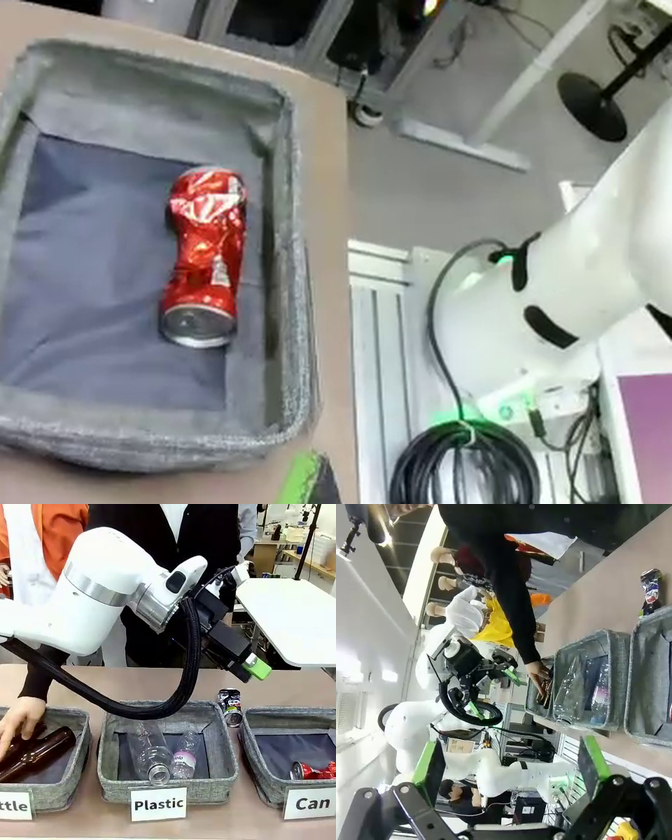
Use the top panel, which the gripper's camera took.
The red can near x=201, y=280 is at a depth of 41.1 cm.
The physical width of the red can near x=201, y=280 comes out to 4.3 cm.
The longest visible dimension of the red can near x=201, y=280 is 12.9 cm.
